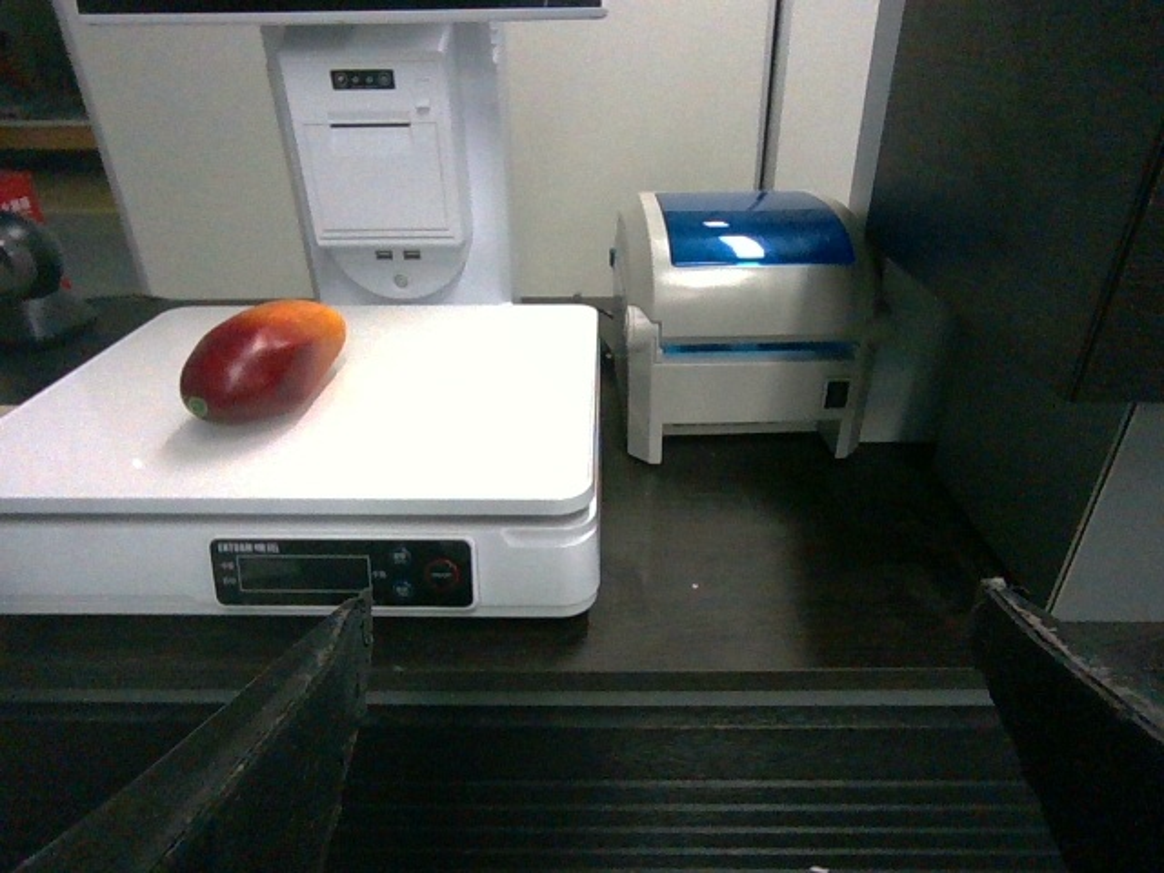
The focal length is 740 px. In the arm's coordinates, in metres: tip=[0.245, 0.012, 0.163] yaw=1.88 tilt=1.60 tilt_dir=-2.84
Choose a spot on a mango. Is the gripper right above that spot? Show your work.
Mango: at (260, 357)
Spot straight below the gripper: below the picture
Gap right in the picture ≈ -0.191 m
Gap up in the picture ≈ 0.288 m
Picture right, in the arm's axes = (cos(yaw), sin(yaw)) = (cos(1.88), sin(1.88)) = (-0.304, 0.953)
Picture up, in the arm's axes = (-sin(yaw), cos(yaw)) = (-0.953, -0.304)
Move = gap right * picture right + gap up * picture up = -0.191 * (-0.304, 0.953) + 0.288 * (-0.953, -0.304) = (-0.216, -0.270) m
Target = tip + move = (0.245, 0.012) + (-0.216, -0.270) = (0.029, -0.258) m
Distance to move = sqrt((-0.216)^2 + (-0.270)^2) = 0.346 m
Lined up (within 0.02 m)? 0.346 >= 0.02, so no
